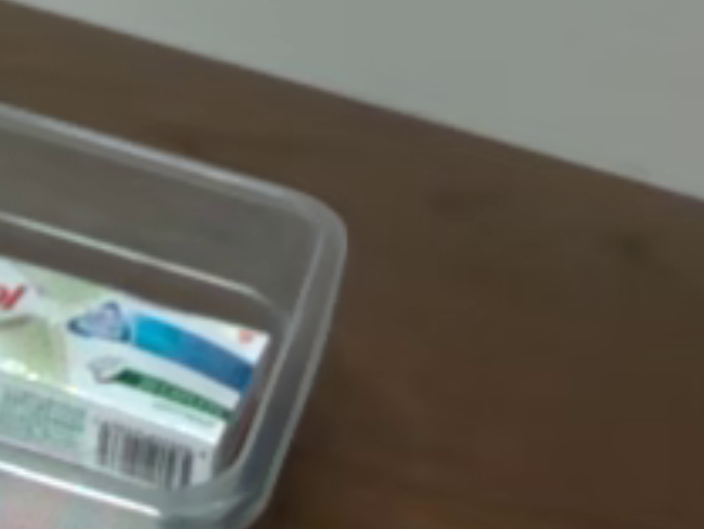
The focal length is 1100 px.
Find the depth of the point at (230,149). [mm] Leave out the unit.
534
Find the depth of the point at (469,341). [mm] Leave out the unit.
446
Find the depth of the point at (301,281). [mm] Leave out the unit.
304
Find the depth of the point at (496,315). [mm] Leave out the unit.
468
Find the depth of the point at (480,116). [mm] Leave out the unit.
619
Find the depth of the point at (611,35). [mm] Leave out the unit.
586
